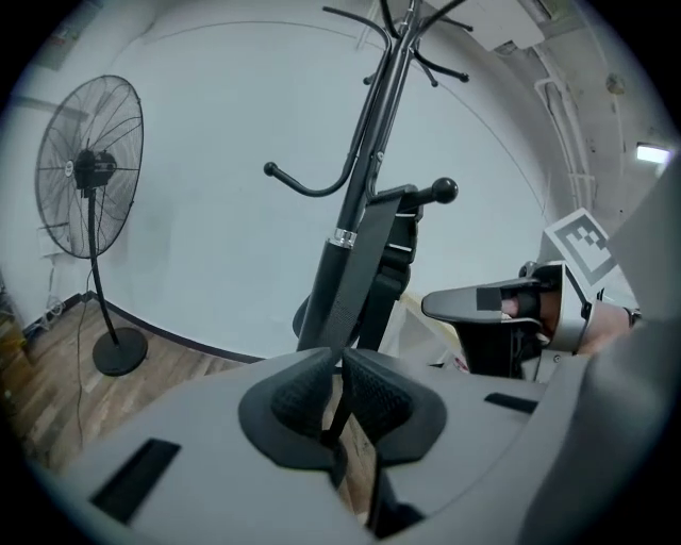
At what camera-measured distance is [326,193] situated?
0.701 feet

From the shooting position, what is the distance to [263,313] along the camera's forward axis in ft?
2.749

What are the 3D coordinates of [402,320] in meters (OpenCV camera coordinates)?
(0.424, 0.344, 1.050)

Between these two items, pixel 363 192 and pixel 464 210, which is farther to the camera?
pixel 464 210

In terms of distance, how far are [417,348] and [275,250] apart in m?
1.267

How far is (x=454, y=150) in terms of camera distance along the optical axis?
2.584ft

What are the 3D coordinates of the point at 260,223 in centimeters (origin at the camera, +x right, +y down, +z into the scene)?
(-38.1, -22.7, 69.5)

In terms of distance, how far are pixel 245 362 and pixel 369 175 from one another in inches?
51.04

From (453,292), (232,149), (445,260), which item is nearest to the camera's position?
(453,292)

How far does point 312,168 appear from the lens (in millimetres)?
671

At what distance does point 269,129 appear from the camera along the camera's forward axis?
0.564 metres

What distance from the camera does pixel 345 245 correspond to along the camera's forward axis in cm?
22.1

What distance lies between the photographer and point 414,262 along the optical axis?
949 mm

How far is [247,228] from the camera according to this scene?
27.05 inches

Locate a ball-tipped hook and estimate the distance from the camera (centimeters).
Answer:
(446, 192), 10.6 centimeters

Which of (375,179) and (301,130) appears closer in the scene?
(375,179)

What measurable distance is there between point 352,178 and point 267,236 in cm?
63.6

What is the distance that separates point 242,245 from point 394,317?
1.003 metres
